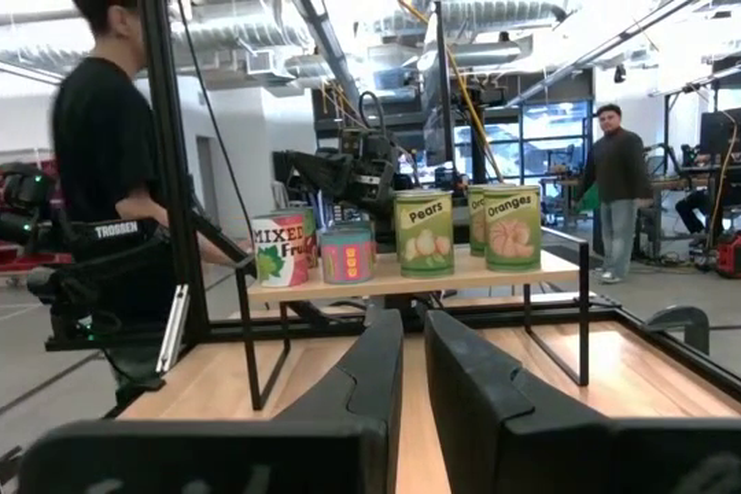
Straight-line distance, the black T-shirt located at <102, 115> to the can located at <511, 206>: 0.785 metres.
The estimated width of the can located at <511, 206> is 0.061 metres.
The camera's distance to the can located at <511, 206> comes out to 0.508 metres.
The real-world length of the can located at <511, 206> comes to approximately 0.097 metres.
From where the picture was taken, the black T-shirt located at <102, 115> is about 0.849 metres away.
